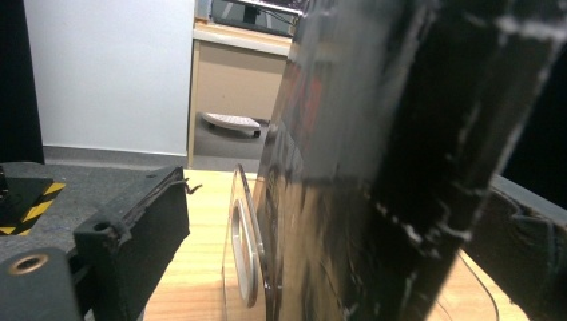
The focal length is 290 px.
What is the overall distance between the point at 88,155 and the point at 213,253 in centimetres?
142.1

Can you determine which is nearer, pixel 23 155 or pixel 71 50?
pixel 23 155

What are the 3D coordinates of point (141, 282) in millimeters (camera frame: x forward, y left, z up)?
(68, 34, -29)

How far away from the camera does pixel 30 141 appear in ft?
3.563

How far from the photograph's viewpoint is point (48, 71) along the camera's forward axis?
1.239 meters

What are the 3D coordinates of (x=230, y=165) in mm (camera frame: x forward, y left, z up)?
(1686, 310, -27)

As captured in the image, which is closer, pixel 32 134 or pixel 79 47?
pixel 32 134

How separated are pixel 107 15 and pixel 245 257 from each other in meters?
1.386

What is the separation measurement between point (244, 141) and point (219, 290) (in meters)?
1.752

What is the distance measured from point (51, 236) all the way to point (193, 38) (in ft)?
3.147

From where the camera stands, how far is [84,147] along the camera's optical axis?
1.420 m

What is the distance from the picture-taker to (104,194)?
1.272 meters

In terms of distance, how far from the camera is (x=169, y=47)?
4.243ft

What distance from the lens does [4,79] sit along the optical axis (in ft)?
3.195

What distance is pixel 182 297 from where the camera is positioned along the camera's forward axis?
281 mm

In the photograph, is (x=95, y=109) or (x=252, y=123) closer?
(x=95, y=109)

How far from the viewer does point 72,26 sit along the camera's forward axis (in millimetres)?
1178

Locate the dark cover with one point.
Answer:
(348,201)
